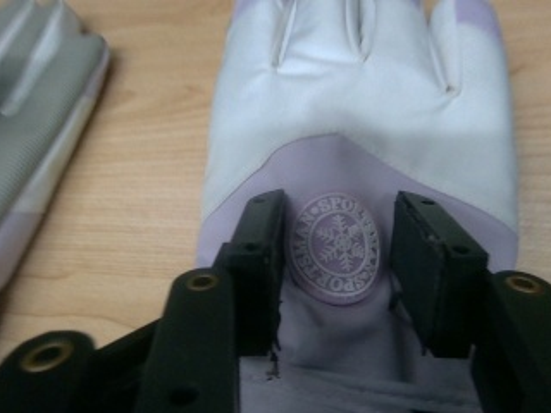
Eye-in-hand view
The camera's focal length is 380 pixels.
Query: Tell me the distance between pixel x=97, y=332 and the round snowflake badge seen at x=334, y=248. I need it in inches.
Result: 4.2 in
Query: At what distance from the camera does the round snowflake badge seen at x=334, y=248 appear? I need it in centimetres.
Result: 9.5 cm
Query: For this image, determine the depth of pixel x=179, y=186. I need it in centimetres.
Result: 16.7 cm
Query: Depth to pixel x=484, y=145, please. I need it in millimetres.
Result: 101 mm
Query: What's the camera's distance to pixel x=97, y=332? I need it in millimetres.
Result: 149 mm
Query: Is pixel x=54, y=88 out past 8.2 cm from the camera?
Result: yes
